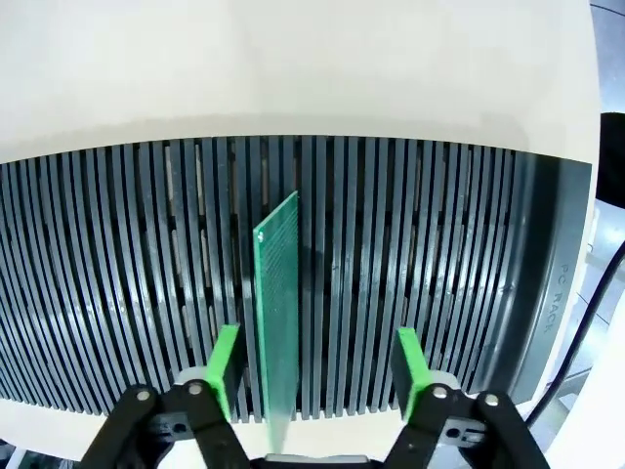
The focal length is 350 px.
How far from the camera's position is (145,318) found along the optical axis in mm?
178

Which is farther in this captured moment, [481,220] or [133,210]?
[481,220]

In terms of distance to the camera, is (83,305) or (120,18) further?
(83,305)

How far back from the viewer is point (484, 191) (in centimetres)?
18.2

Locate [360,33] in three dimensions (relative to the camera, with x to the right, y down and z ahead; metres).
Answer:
(0.027, -0.116, 0.167)

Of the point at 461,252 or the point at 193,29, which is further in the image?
the point at 461,252

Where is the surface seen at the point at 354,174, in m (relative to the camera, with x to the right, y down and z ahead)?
(0.021, -0.035, 0.170)

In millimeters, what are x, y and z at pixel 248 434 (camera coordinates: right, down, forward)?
(-48, 145, 238)

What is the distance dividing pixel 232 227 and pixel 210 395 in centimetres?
9.6

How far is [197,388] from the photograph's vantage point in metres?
0.099

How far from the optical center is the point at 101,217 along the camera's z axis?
16.1 centimetres

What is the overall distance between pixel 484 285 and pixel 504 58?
0.487ft

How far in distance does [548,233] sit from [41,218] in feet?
0.965

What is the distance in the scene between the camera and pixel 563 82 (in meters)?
0.188

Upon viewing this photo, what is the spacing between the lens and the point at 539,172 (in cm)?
17.6

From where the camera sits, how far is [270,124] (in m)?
0.177

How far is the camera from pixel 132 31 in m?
0.149

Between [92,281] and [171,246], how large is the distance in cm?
5.3

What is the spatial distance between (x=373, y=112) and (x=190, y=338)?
0.164 meters

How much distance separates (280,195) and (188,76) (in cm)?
8.2

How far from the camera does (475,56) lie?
0.177 metres
